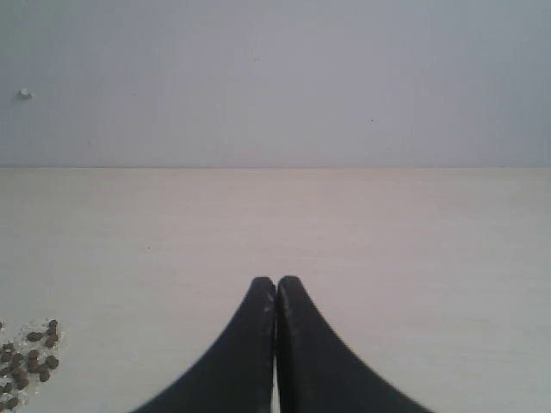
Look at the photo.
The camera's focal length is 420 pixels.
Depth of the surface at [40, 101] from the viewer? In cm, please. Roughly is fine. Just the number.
69

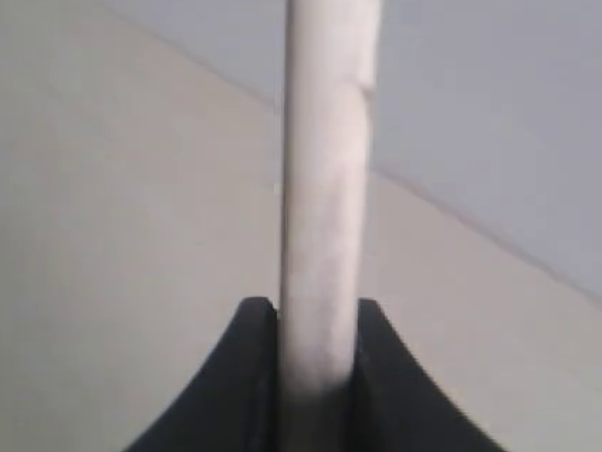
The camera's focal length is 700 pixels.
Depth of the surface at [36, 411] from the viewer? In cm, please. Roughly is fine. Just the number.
38

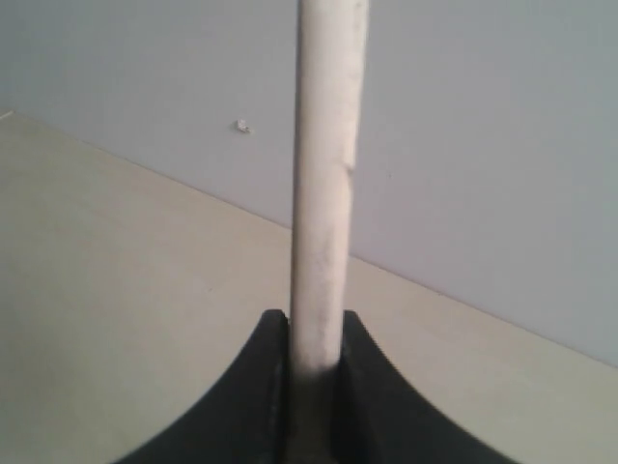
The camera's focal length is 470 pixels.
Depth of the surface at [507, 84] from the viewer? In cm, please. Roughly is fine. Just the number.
34

